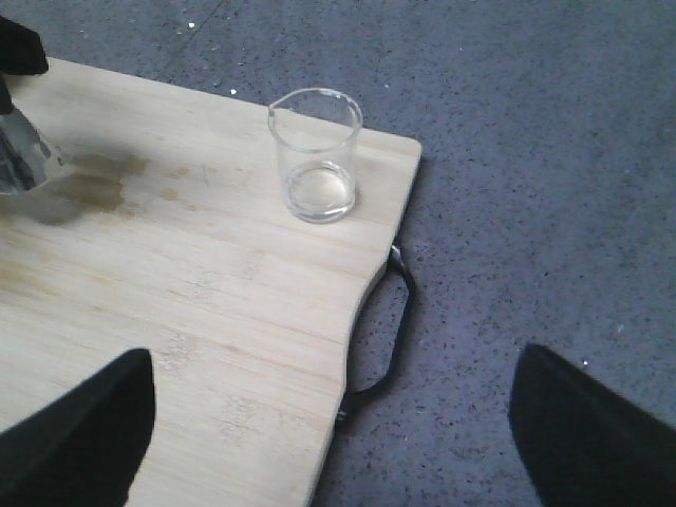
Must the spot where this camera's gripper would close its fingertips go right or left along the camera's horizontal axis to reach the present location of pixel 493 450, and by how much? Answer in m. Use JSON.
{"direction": "right", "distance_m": 0.070}

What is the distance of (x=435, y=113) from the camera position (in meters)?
0.39

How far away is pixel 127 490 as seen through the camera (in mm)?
99

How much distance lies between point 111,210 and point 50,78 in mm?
144

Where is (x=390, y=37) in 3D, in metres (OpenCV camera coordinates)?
(0.041, -0.176, 0.447)

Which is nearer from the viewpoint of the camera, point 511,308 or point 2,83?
point 2,83

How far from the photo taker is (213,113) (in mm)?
356

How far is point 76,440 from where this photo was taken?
0.266 feet

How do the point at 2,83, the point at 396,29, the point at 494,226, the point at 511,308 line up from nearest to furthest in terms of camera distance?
the point at 2,83 < the point at 511,308 < the point at 494,226 < the point at 396,29

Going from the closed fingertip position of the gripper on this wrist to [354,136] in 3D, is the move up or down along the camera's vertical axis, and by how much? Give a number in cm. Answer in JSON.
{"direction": "up", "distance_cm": 8.5}

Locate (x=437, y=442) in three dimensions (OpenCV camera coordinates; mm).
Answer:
(45, 94, 244)

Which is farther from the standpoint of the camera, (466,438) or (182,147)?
(182,147)

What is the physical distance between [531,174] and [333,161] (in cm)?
15.7

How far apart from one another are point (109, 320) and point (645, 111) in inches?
15.55

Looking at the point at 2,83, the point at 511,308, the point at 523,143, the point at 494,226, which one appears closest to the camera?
the point at 2,83

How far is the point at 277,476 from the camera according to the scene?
217mm

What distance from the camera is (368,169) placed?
32.6 centimetres

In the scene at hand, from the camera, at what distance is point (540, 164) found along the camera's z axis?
35.7 centimetres

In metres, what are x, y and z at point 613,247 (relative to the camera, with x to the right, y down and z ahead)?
(0.164, 0.003, 0.315)

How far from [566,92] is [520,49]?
0.06 metres

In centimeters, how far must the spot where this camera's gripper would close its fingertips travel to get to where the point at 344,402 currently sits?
13.0

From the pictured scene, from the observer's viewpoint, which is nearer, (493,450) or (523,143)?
(493,450)

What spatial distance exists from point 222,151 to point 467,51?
0.23 metres

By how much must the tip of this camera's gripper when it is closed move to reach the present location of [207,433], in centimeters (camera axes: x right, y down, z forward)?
(-5.9, 5.2, 11.0)

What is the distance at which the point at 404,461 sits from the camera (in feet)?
0.78

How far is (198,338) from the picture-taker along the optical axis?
0.833ft

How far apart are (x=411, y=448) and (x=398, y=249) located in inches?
4.20
